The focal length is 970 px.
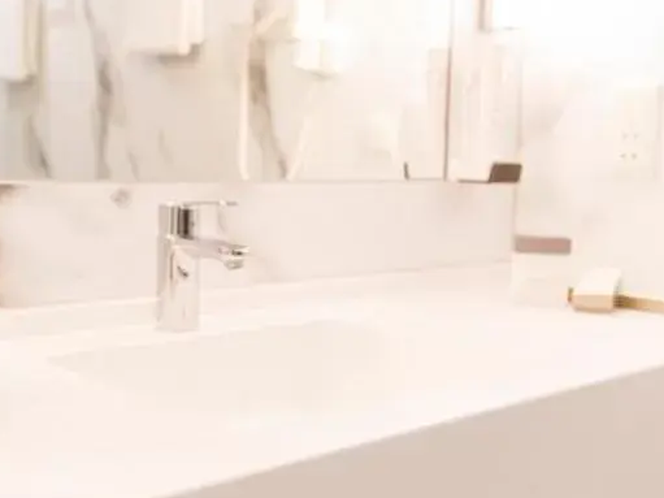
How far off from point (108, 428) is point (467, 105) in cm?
97

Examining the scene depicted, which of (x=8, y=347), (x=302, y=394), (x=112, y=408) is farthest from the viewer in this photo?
(x=302, y=394)

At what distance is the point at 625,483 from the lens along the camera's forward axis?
0.91 meters

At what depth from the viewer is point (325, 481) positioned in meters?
0.61

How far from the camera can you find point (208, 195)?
3.94 feet

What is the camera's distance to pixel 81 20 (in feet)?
3.49

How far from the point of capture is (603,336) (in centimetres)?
115

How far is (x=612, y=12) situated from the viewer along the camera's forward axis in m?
1.47

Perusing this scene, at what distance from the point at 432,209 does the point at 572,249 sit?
0.70ft

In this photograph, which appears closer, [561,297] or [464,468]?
[464,468]

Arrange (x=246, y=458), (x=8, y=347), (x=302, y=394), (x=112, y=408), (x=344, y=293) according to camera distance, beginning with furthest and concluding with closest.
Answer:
1. (x=344, y=293)
2. (x=302, y=394)
3. (x=8, y=347)
4. (x=112, y=408)
5. (x=246, y=458)

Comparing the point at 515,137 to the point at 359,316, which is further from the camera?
the point at 515,137

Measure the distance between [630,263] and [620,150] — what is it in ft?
0.54

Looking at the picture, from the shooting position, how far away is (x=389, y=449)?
25.5 inches

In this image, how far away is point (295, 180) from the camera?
4.31 ft

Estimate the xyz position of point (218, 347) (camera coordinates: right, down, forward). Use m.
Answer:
(-0.13, 0.11, 1.06)

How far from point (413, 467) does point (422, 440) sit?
19mm

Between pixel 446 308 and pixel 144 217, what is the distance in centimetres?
43

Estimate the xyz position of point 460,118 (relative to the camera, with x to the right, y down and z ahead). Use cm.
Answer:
(19, -20, 151)

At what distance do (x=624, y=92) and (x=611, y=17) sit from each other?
0.12 meters

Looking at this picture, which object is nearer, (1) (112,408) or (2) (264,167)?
(1) (112,408)

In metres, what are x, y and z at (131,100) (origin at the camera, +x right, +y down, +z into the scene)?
(-0.24, -0.17, 1.12)

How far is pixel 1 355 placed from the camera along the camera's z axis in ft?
2.96
